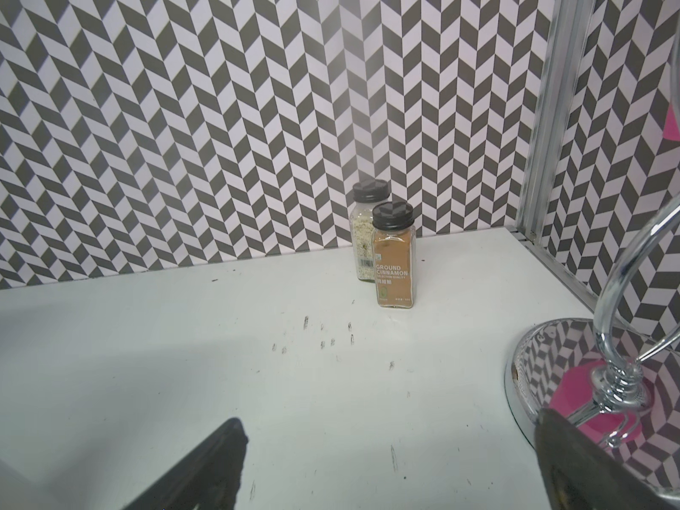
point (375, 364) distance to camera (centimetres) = 26.8
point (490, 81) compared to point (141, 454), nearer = point (141, 454)
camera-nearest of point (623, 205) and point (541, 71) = point (623, 205)
